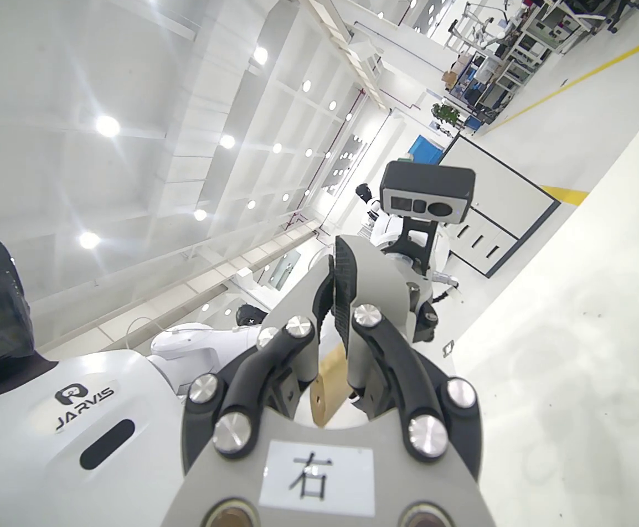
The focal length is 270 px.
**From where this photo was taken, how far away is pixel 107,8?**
Pixel 107,8 sits about 2.13 m away.

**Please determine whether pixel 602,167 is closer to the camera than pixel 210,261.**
yes

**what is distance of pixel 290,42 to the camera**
Depth: 4.11 m.

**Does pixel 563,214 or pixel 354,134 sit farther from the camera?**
Pixel 354,134 is further away.

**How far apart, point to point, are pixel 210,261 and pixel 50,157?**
3.25 m

